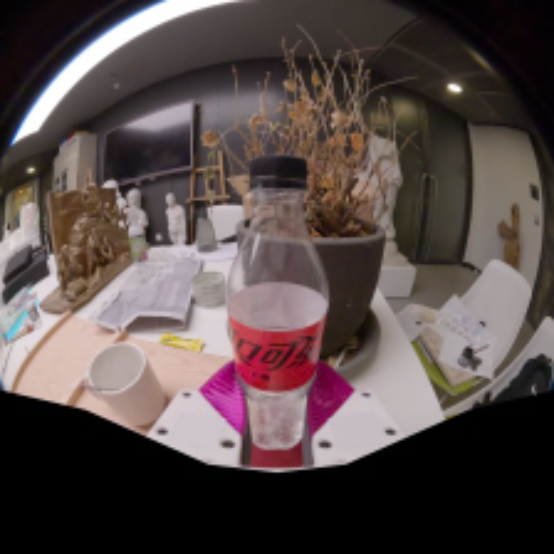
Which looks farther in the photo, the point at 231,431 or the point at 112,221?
the point at 112,221

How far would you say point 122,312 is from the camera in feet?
1.362

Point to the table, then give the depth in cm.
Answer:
(204, 322), 41.5 cm

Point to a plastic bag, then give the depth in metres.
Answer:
(149, 298), 0.481 metres

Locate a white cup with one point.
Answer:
(117, 379)

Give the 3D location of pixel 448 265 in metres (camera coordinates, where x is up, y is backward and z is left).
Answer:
(0.163, -2.711, -2.804)

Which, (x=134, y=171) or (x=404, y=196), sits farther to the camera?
(x=404, y=196)

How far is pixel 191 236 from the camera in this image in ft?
7.763

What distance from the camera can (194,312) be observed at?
44.8 cm

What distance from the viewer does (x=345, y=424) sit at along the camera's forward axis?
0.071 metres

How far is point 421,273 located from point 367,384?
2825mm

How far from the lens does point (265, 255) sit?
86mm

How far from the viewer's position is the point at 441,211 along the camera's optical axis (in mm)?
2381

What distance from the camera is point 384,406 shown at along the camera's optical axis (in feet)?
0.753

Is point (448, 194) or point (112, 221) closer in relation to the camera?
point (112, 221)

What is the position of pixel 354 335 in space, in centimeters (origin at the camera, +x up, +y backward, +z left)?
(-11.0, -37.2, -14.2)

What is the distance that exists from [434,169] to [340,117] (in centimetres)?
305.5

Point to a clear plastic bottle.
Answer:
(278, 293)

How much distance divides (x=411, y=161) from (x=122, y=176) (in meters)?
3.807

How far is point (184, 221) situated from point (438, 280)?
318.2 centimetres

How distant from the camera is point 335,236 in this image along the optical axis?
0.911 ft
